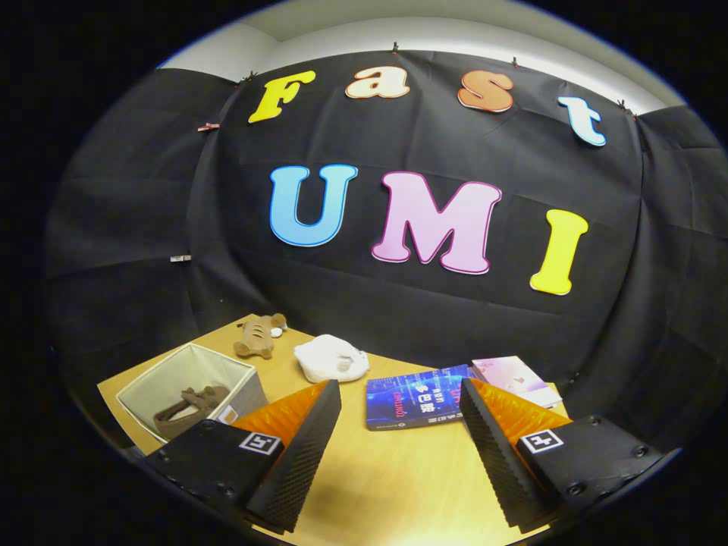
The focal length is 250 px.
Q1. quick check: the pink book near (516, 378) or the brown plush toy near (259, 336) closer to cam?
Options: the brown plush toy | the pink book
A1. the pink book

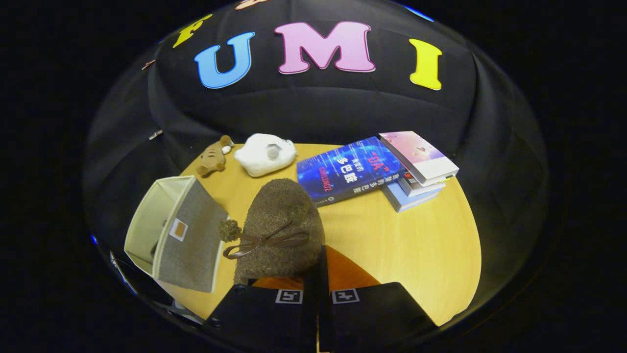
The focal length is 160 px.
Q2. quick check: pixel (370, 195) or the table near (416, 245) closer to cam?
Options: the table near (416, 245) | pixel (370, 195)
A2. the table near (416, 245)

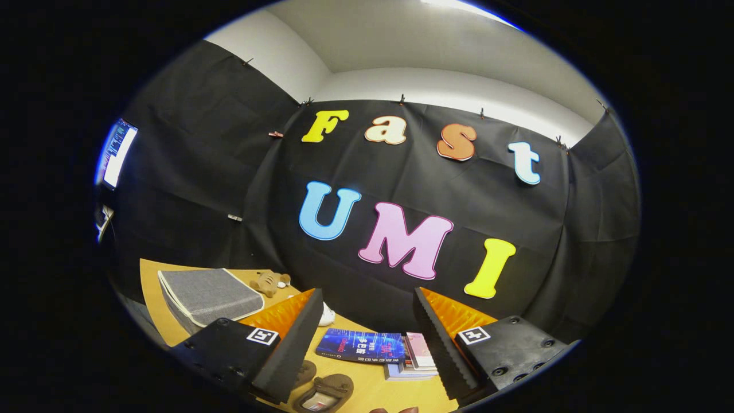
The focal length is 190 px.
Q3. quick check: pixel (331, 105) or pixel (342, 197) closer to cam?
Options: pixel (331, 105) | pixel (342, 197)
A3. pixel (342, 197)

